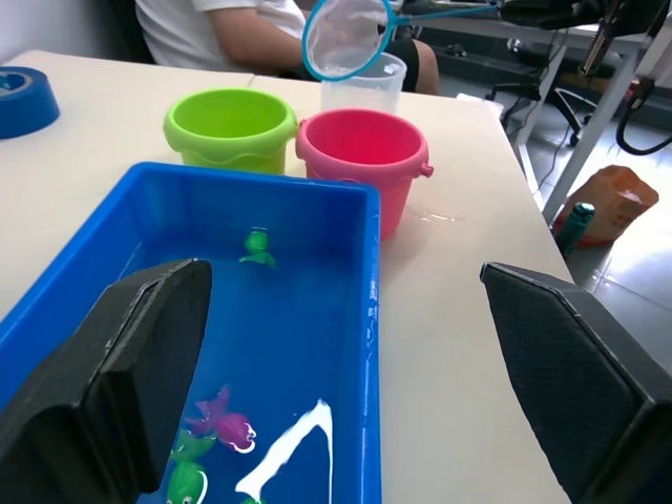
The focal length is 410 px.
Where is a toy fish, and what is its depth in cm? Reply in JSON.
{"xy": [234, 431], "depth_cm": 22.8}
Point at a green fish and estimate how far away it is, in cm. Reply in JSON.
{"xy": [257, 240], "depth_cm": 33.6}
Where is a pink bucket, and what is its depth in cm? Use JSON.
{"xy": [374, 147], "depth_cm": 40.8}
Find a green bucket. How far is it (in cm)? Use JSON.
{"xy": [221, 128], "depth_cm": 41.6}
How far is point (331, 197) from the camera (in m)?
0.32
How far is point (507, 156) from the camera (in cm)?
55.4
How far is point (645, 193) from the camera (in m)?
1.45
